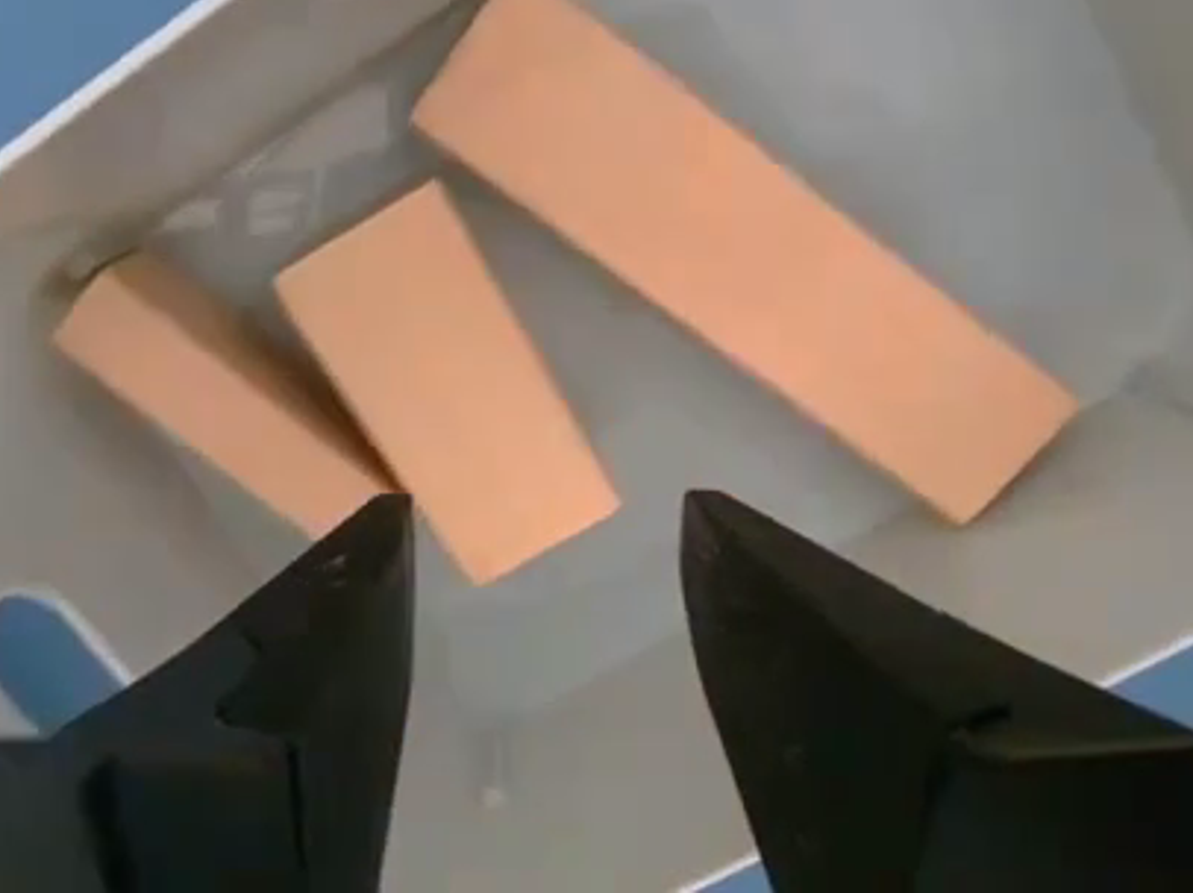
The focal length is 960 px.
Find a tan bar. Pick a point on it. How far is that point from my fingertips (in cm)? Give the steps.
Where the fingertips would meet: at (545, 540), depth ~ 11.0 cm
Tan bar: at (562, 116), depth ~ 14.5 cm
Forward = object depth - fingertip depth = 14.5 - 11.0 = 3.5 cm
Right of the fingertips ~ 0.6 cm
Down from the fingertips ~ -5.8 cm
Total distance = sqrt(forward**2 + right**2 + down**2) = sqrt(3.5**2 + 0.6**2 + (-5.8)**2) = 6.8 cm
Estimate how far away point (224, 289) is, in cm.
16.6
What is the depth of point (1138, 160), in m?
0.161
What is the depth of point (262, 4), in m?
0.088
